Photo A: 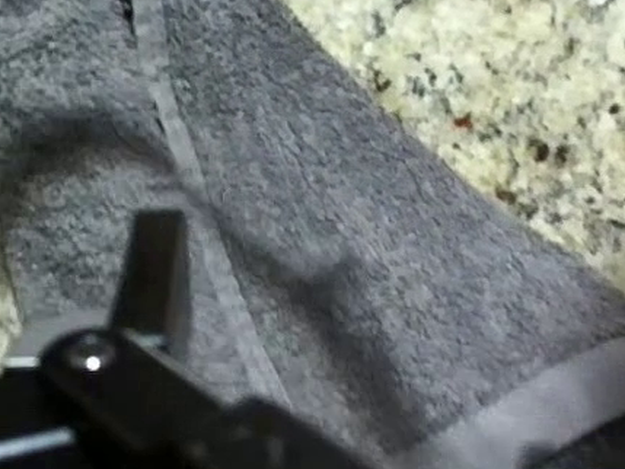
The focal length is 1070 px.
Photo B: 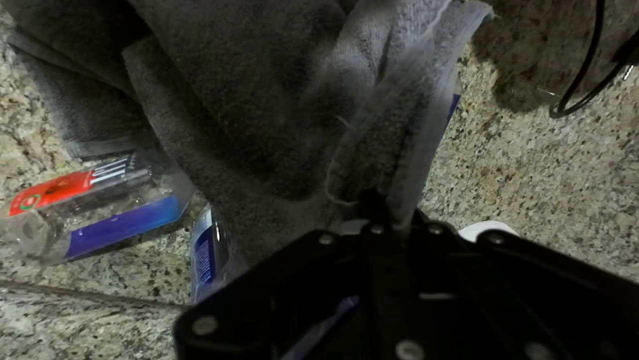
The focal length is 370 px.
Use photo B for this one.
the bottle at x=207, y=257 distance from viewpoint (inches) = 12.7
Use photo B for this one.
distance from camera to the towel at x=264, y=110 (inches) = 7.7
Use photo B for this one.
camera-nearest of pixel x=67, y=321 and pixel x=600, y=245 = pixel x=67, y=321
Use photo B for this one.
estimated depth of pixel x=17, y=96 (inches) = 11.8
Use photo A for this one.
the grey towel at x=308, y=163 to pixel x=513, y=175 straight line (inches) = 3.3
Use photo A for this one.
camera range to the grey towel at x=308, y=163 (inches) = 12.2
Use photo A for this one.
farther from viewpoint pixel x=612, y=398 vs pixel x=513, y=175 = pixel x=513, y=175
